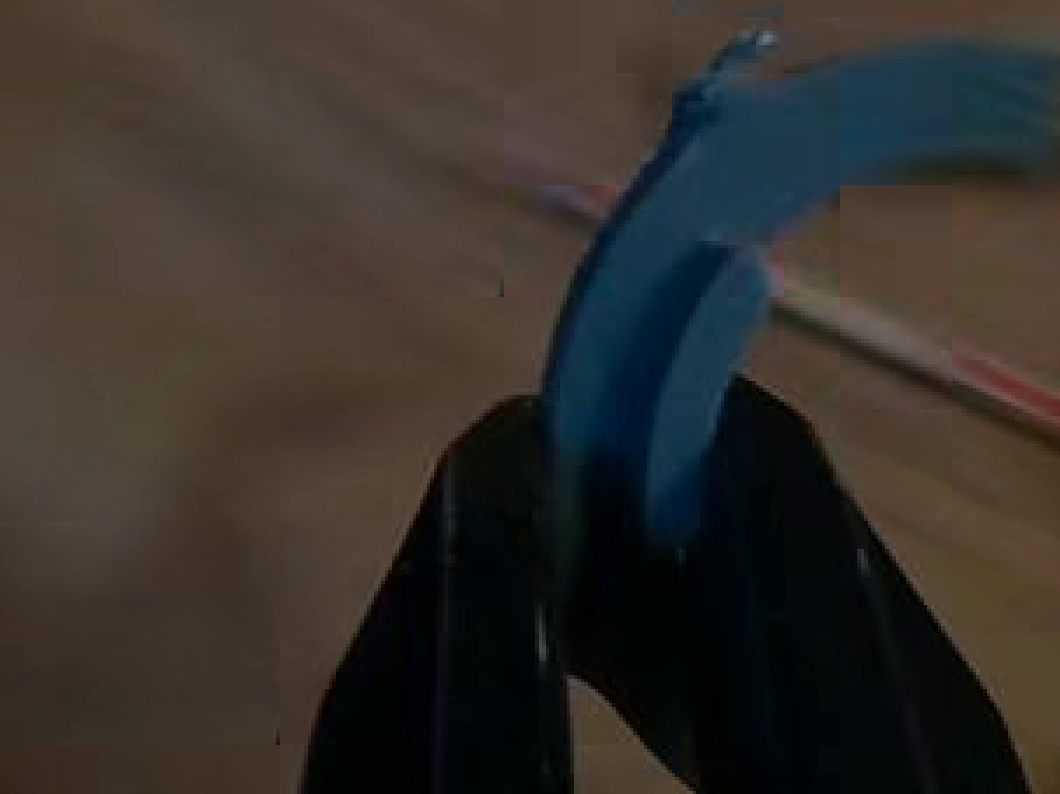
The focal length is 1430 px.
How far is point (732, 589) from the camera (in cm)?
8.0
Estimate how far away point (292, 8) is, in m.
0.35
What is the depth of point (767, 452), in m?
0.09
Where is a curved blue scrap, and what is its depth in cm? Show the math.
Position in the image: (669, 285)
Edges: (553, 452), (950, 43)
Span in the image = √((950 - 553)² + (452 - 43)²) = 570 px
True span ≈ 3.7 cm
Distance from the camera = focal length · true span / span in the image = 1430 · 3.7 / 570 = 9.3 cm
